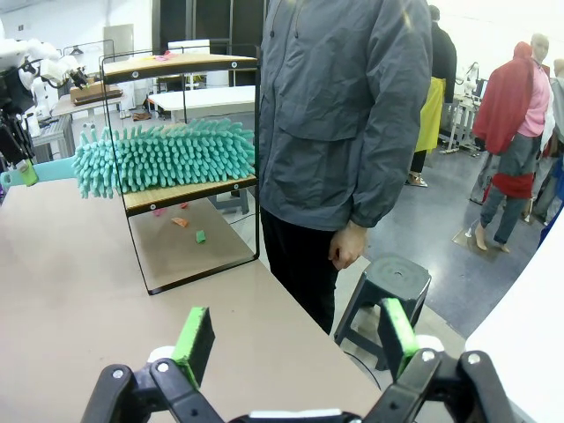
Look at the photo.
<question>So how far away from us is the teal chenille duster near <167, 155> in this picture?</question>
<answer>0.44 meters</answer>
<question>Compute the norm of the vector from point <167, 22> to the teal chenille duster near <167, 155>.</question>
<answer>6.69 meters</answer>
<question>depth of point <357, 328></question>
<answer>1.39 meters</answer>
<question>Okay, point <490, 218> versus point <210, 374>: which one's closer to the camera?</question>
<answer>point <210, 374></answer>
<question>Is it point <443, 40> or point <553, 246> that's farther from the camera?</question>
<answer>point <443, 40></answer>
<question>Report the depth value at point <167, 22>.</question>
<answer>5.34 meters</answer>
